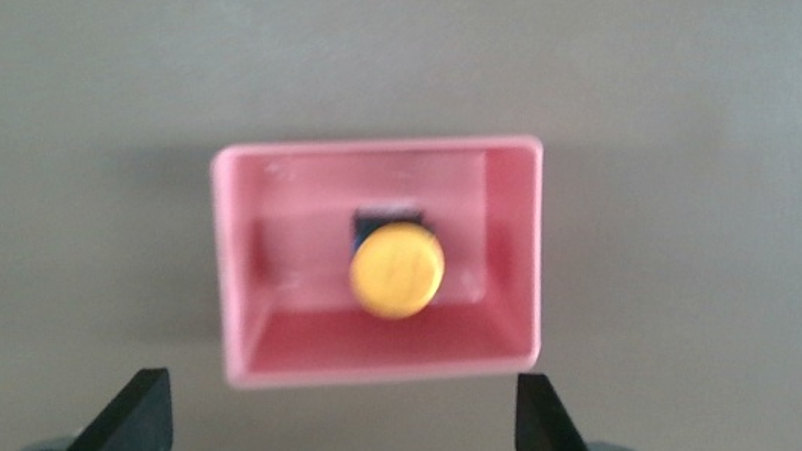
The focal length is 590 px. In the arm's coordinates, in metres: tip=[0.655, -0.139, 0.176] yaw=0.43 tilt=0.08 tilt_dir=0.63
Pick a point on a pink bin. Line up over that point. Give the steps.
Pink bin: pixel (298, 327)
Going straight down, the gripper lands at: (343, 249)
Gap right in the picture: about -0.025 m
Gap up in the picture: about -0.038 m
Picture right, in the arm's axes = (cos(yaw), sin(yaw)) = (cos(0.43), sin(0.43)) = (0.909, 0.417)
Picture up, in the arm's axes = (-sin(yaw), cos(yaw)) = (-0.417, 0.909)
Move = gap right * picture right + gap up * picture up = -0.025 * (0.909, 0.417) + (-0.038) * (-0.417, 0.909) = (-0.007, -0.045) m
New position = tip + move = (0.655, -0.139) + (-0.007, -0.045) = (0.648, -0.184) m
Distance to move = sqrt((-0.007)^2 + (-0.045)^2) = 0.046 m
Lined up before the move (within 0.02 m)? 0.046 >= 0.02, so no
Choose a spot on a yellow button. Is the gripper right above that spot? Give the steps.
Yellow button: pixel (400, 263)
Going straight down, the gripper lands at: (343, 249)
Gap right in the picture: about 0.024 m
Gap up in the picture: about 0.011 m (measured parallel to the ground, though from here the point appears below the landing spot)
Picture right, in the arm's axes = (cos(yaw), sin(yaw)) = (cos(0.43), sin(0.43)) = (0.909, 0.417)
Picture up, in the arm's axes = (-sin(yaw), cos(yaw)) = (-0.417, 0.909)
Move = gap right * picture right + gap up * picture up = 0.024 * (0.909, 0.417) + 0.011 * (-0.417, 0.909) = (0.017, 0.020) m
New position = tip + move = (0.655, -0.139) + (0.017, 0.020) = (0.672, -0.119) m
Distance to move = sqrt(0.017^2 + 0.020^2) = 0.026 m
Lined up (within 0.02 m)? 0.026 >= 0.02, so no
